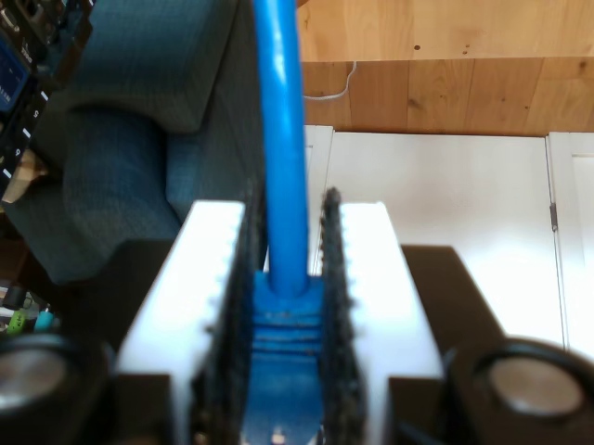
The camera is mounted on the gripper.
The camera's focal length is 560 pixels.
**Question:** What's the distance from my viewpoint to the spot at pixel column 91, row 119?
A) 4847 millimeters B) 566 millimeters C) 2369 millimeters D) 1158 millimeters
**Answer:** D) 1158 millimeters

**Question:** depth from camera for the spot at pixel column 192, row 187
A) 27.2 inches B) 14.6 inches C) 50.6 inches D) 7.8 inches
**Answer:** C) 50.6 inches

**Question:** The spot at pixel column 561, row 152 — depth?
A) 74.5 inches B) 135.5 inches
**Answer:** A) 74.5 inches

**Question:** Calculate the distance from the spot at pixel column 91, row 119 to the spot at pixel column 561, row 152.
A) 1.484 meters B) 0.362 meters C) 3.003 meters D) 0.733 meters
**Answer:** A) 1.484 meters

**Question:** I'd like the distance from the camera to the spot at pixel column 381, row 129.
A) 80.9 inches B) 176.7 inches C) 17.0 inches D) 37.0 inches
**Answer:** A) 80.9 inches

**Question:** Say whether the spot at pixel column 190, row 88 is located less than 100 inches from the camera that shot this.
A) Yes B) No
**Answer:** A) Yes

